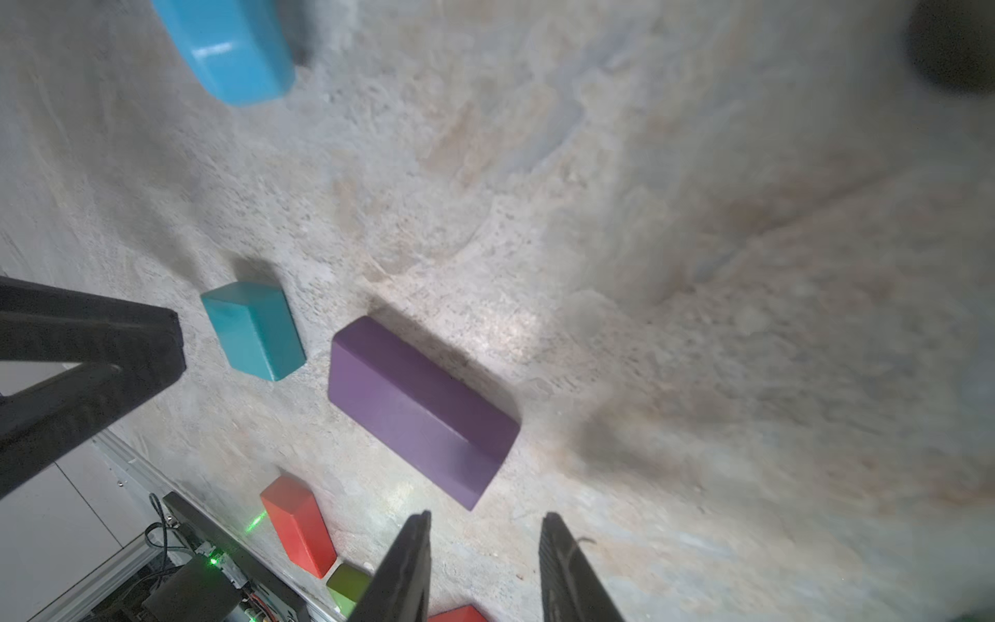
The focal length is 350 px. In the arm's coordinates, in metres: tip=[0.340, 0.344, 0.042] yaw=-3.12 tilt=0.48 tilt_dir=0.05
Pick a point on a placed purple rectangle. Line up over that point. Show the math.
Placed purple rectangle: at (440, 426)
Where the gripper would land: (519, 462)
Error right in the picture ~ -0.018 m
Error up in the picture ~ 0.021 m
Picture right, in the arm's axes = (cos(yaw), sin(yaw)) = (cos(-3.12), sin(-3.12)) = (-1.000, -0.022)
Picture up, in the arm's axes = (-sin(yaw), cos(yaw)) = (0.022, -1.000)
Move = error right * picture right + error up * picture up = -0.018 * (-1.000, -0.022) + 0.021 * (0.022, -1.000) = (0.018, -0.021) m
Goal = tip + move = (0.340, 0.344) + (0.018, -0.021) = (0.358, 0.323) m
Distance to move = sqrt(0.018**2 + (-0.021)**2) = 0.028 m
Lined up to begin with (within 0.02 m)? 0.028 >= 0.02, so no
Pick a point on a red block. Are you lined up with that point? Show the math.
Red block: at (288, 499)
Where the gripper would land: (519, 462)
Error right in the picture ~ -0.135 m
Error up in the picture ~ -0.088 m
Picture right, in the arm's axes = (cos(yaw), sin(yaw)) = (cos(-3.12), sin(-3.12)) = (-1.000, -0.022)
Picture up, in the arm's axes = (-sin(yaw), cos(yaw)) = (0.022, -1.000)
Move = error right * picture right + error up * picture up = -0.135 * (-1.000, -0.022) + (-0.088) * (0.022, -1.000) = (0.133, 0.091) m
Goal = tip + move = (0.340, 0.344) + (0.133, 0.091) = (0.473, 0.435) m
Distance to move = sqrt(0.133**2 + 0.091**2) = 0.161 m
Lined up (within 0.02 m)? 0.161 >= 0.02, so no
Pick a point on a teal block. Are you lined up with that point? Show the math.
Teal block: at (246, 307)
Where the gripper would land: (519, 462)
Error right in the picture ~ -0.096 m
Error up in the picture ~ 0.038 m
Picture right, in the arm's axes = (cos(yaw), sin(yaw)) = (cos(-3.12), sin(-3.12)) = (-1.000, -0.022)
Picture up, in the arm's axes = (-sin(yaw), cos(yaw)) = (0.022, -1.000)
Move = error right * picture right + error up * picture up = -0.096 * (-1.000, -0.022) + 0.038 * (0.022, -1.000) = (0.097, -0.036) m
Goal = tip + move = (0.340, 0.344) + (0.097, -0.036) = (0.437, 0.308) m
Distance to move = sqrt(0.097**2 + (-0.036)**2) = 0.103 m
Lined up (within 0.02 m)? 0.103 >= 0.02, so no
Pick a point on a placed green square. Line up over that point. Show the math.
Placed green square: at (347, 584)
Where the gripper would land: (519, 462)
Error right in the picture ~ -0.104 m
Error up in the picture ~ -0.145 m
Picture right, in the arm's axes = (cos(yaw), sin(yaw)) = (cos(-3.12), sin(-3.12)) = (-1.000, -0.022)
Picture up, in the arm's axes = (-sin(yaw), cos(yaw)) = (0.022, -1.000)
Move = error right * picture right + error up * picture up = -0.104 * (-1.000, -0.022) + (-0.145) * (0.022, -1.000) = (0.101, 0.147) m
Goal = tip + move = (0.340, 0.344) + (0.101, 0.147) = (0.441, 0.491) m
Distance to move = sqrt(0.101**2 + 0.147**2) = 0.178 m
Lined up to begin with (within 0.02 m)? 0.178 >= 0.02, so no
